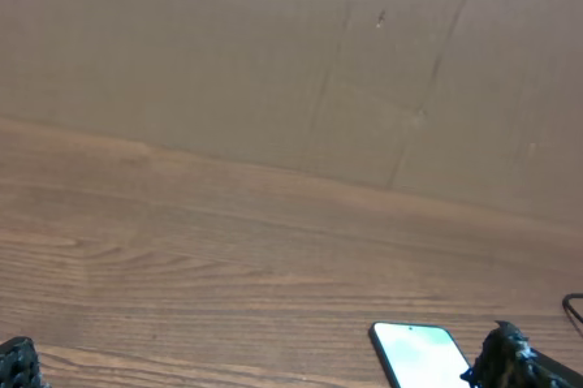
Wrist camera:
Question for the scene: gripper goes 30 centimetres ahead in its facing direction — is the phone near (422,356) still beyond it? no
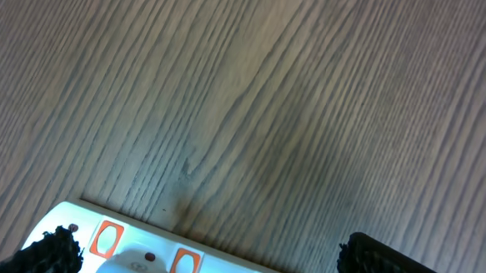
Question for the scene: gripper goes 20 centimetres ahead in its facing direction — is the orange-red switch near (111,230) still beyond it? no
